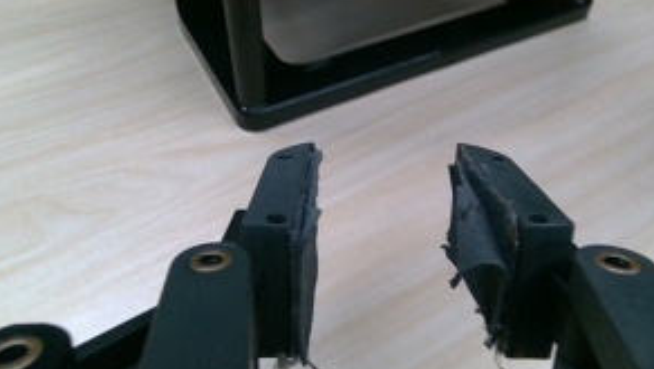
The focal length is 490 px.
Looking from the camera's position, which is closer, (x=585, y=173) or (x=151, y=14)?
(x=585, y=173)

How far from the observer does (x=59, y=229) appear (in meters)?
0.22

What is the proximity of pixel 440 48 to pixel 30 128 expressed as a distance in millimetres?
237

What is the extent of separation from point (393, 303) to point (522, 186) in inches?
4.92

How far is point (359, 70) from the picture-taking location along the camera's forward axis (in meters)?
0.28

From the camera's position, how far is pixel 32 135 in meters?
0.26

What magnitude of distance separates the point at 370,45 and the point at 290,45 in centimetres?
5.4

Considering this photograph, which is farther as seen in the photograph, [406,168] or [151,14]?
[151,14]

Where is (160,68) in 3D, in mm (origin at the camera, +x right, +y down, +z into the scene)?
(-101, -71, 297)

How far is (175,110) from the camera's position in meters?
0.27

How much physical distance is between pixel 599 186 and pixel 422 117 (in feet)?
0.32

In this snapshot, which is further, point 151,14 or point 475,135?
point 151,14

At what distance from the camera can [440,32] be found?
305 millimetres

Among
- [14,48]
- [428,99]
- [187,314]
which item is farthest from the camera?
[14,48]

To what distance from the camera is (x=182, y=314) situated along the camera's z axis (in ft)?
0.20

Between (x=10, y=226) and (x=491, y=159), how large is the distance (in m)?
0.22

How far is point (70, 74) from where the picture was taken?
29.2cm

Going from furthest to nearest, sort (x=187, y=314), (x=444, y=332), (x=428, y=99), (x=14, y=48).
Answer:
(x=14, y=48), (x=428, y=99), (x=444, y=332), (x=187, y=314)

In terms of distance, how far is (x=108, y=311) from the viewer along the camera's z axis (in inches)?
7.83

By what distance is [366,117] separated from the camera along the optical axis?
0.891ft

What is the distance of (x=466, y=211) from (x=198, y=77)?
0.768ft

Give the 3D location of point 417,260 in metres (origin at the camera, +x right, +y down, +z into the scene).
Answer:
(0.040, 0.033, 0.214)

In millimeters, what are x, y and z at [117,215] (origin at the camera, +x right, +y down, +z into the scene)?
(-96, 14, 228)
